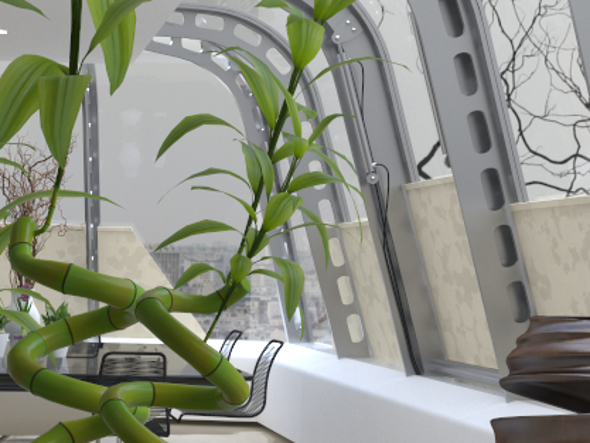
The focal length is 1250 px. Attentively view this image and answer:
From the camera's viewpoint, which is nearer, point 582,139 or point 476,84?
point 582,139

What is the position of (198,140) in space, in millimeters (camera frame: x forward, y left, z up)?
(10977, 838, 694)

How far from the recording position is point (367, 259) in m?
8.94

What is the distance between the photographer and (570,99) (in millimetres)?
5703

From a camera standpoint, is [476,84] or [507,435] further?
[476,84]

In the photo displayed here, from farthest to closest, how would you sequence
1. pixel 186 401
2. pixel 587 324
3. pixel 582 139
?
pixel 582 139
pixel 587 324
pixel 186 401

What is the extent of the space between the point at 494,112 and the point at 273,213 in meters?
5.80

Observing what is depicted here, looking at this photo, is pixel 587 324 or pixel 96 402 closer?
pixel 96 402

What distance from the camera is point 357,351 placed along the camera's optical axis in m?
9.44

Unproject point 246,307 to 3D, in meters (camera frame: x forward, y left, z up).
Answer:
(11.35, 0.44, -0.78)

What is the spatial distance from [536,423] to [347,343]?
216 inches

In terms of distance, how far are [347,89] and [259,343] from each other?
392 centimetres

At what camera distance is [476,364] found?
24.3 feet

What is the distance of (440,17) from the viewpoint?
21.0 ft

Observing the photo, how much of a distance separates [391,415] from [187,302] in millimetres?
6659

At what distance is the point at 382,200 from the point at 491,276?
154cm

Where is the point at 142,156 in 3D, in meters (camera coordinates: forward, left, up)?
(11.01, 1.34, 0.56)

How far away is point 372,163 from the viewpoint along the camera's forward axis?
7771 millimetres

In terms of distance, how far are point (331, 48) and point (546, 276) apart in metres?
2.35

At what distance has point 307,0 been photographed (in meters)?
7.74

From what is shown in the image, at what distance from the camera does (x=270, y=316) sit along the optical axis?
11363 mm

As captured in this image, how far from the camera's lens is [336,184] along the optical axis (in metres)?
9.38

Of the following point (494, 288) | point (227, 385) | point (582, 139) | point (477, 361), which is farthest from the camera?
point (477, 361)
